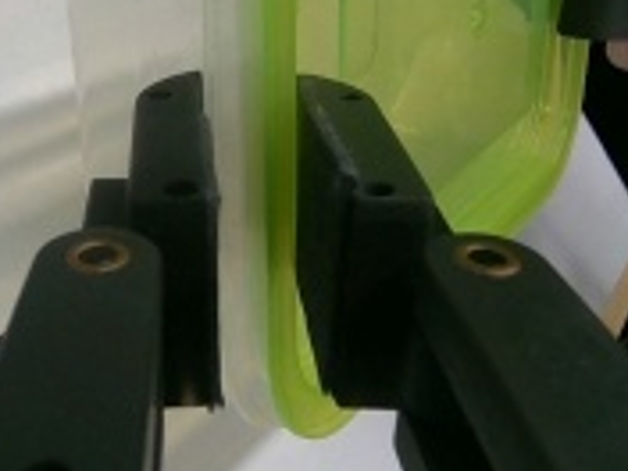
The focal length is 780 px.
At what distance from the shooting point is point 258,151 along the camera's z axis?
10.1 cm

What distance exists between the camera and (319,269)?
0.092m

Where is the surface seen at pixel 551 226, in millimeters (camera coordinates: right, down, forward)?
(118, -6, 415)

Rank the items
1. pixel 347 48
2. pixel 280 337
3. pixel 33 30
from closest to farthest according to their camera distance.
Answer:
pixel 280 337
pixel 347 48
pixel 33 30

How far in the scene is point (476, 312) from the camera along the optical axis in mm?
71

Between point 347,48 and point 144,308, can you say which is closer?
point 144,308

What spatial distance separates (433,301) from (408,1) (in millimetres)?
122

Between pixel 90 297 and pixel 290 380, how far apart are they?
1.89 inches

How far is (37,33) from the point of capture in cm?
20.1

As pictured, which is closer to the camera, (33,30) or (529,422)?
(529,422)

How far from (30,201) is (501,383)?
148mm

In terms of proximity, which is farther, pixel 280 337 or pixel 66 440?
pixel 280 337

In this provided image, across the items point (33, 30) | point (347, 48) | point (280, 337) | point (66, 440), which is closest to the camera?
point (66, 440)

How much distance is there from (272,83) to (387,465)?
0.595ft

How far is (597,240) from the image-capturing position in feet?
1.501

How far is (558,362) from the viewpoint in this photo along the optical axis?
66 millimetres

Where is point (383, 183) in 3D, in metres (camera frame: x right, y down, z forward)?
(0.007, -0.006, 0.085)

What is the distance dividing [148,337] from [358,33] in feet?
0.414

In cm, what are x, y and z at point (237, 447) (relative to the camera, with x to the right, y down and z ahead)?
(-2.1, 5.5, 20.9)

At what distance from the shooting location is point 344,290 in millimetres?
86

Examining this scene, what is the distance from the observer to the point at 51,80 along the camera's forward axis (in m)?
0.200

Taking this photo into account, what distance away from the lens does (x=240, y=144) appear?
0.100 meters
